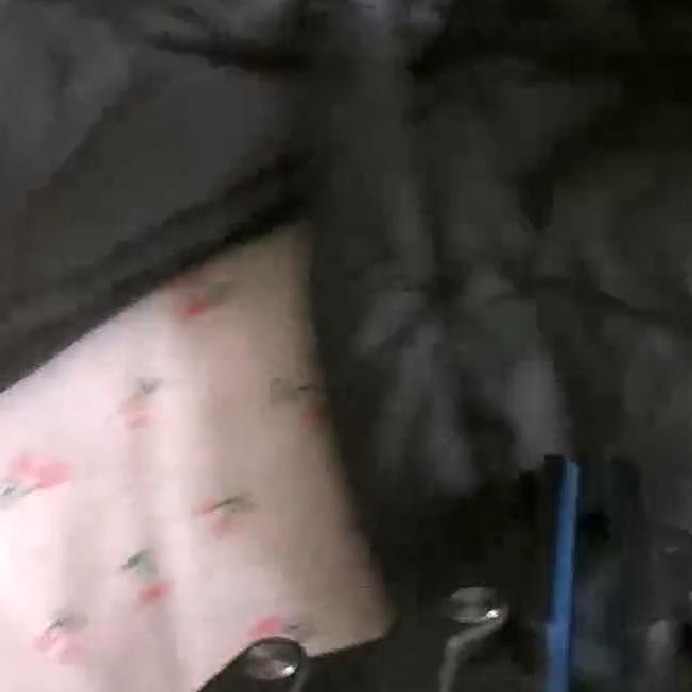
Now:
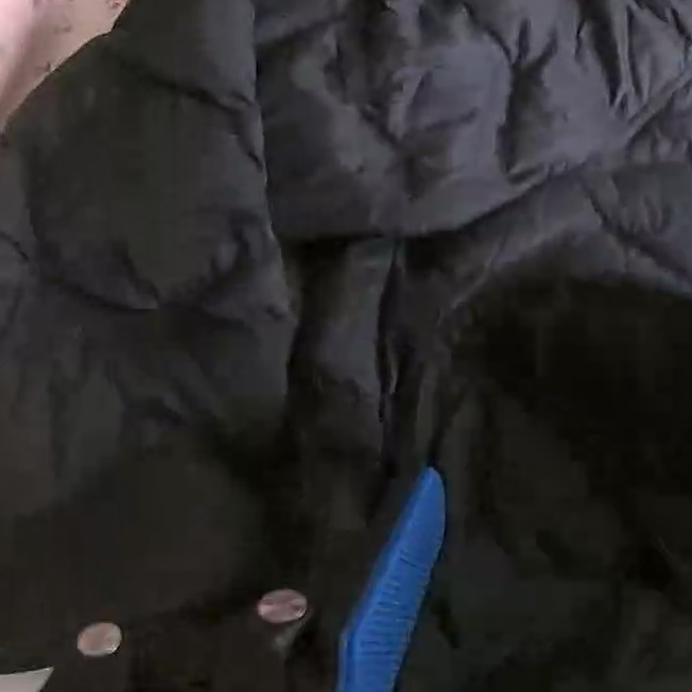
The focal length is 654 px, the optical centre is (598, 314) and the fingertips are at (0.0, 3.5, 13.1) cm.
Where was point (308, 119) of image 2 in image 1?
out of view
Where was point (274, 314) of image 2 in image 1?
out of view
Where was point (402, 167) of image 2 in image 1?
out of view
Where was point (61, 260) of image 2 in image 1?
out of view
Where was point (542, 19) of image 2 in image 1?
out of view
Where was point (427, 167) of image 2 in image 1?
out of view
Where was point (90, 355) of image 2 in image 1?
[83, 30]
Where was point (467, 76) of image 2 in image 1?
out of view
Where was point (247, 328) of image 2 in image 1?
out of view
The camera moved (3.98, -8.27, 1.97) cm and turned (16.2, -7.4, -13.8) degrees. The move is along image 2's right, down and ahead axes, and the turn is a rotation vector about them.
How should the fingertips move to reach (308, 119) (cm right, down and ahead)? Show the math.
Match in image 1: out of view, so can't triangulate
Depth ≈ 21.3 cm
Right of the camera ≈ -10.5 cm
Down from the camera ≈ -7.1 cm
From the fingertips = (right, down, depth) - fingertips = (-10.5, -7.1, 21.3) - (0.0, 3.5, 13.1) = (-10.5, -10.6, 8.2) cm
Between the fingers? no
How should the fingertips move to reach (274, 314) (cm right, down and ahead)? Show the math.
Match in image 1: out of view, so can't triangulate
Depth ≈ 17.7 cm
Right of the camera ≈ -9.6 cm
Down from the camera ≈ 0.0 cm
From the fingertips = (right, down, depth) - fingertips = (-9.6, 0.0, 17.7) - (0.0, 3.5, 13.1) = (-9.6, -3.5, 4.6) cm
Between the fingers? no
